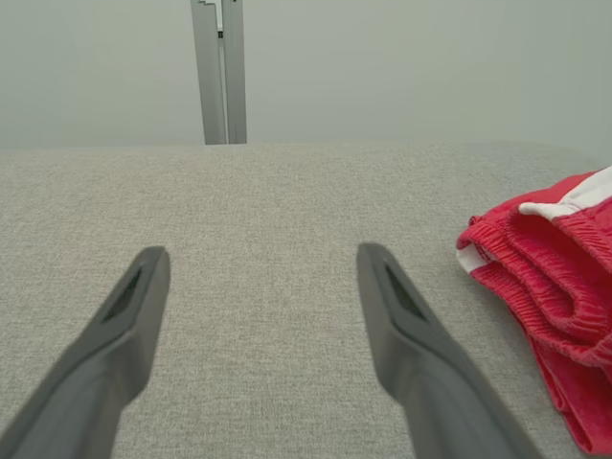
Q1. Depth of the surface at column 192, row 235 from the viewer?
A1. The camera is 32.6 centimetres from the surface at column 192, row 235.

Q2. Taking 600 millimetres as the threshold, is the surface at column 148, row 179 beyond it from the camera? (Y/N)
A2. N.

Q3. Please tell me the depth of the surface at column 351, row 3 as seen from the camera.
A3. The camera is 69.7 centimetres from the surface at column 351, row 3.

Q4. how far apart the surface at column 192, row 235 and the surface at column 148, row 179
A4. Roughly 10.7 centimetres in a straight line.

